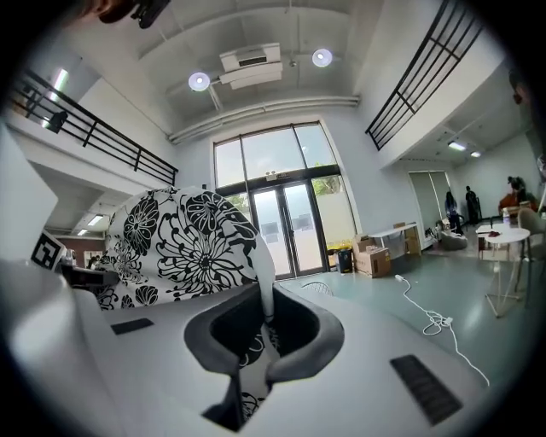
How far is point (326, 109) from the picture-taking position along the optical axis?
325.5 cm

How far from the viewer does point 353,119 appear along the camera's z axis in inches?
122.12

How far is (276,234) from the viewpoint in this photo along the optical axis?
324.1 cm

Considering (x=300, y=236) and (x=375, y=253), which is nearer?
(x=375, y=253)

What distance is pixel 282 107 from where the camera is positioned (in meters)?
3.106

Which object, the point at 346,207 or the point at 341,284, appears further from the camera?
the point at 346,207

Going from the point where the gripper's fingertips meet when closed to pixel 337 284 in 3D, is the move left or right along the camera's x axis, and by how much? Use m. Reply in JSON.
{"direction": "right", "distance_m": 1.285}

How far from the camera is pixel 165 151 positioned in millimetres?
3055

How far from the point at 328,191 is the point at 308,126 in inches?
93.20

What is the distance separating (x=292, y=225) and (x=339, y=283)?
5.574 ft

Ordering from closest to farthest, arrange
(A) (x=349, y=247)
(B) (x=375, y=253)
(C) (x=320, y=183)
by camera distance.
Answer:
(B) (x=375, y=253), (A) (x=349, y=247), (C) (x=320, y=183)

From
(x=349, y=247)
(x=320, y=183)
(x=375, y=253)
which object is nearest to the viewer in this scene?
(x=375, y=253)

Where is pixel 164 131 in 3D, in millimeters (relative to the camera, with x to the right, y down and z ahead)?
(-3405, -2896, 2938)

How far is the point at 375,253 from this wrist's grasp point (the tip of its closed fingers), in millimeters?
2755

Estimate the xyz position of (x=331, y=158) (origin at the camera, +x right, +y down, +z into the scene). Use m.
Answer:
(1.812, -1.871, 3.369)

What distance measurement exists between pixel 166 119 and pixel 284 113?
3.889 meters

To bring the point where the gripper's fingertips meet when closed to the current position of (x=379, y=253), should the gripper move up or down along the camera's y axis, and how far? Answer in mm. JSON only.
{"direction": "down", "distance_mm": 549}

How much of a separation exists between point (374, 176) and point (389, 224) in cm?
133.4

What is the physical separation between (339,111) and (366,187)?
9.215ft

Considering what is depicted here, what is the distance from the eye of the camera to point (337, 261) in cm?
276.4

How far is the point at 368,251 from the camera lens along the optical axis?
2203 mm

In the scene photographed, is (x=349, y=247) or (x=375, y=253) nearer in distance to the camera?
(x=375, y=253)

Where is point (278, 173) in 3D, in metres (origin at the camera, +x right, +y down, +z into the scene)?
(0.231, -1.300, 3.360)

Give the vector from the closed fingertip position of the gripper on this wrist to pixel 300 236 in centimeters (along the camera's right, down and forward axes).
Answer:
(77.6, 32.8, 305.5)

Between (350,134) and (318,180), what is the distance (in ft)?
6.099

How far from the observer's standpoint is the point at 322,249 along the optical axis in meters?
3.031

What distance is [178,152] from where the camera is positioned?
3576 mm
